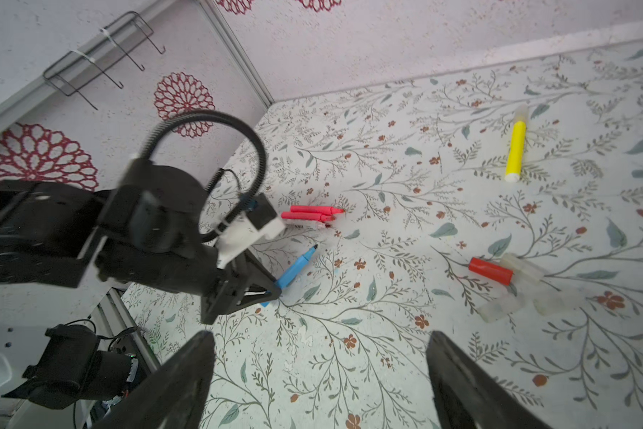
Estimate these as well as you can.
If the image were mirrored left-to-right, which side would the red cap at <487, 269> be on relative to the white pen at <303, 224>, left or right? left
Reading the picture upward from its lower edge, which comes last, the yellow pen at <513, 169> or the blue pen at <296, 268>? the yellow pen
Picture a shutter sliding up over the image from the bottom. Which gets covered first: the blue pen at <296, 268> or the yellow pen at <513, 169>? the blue pen
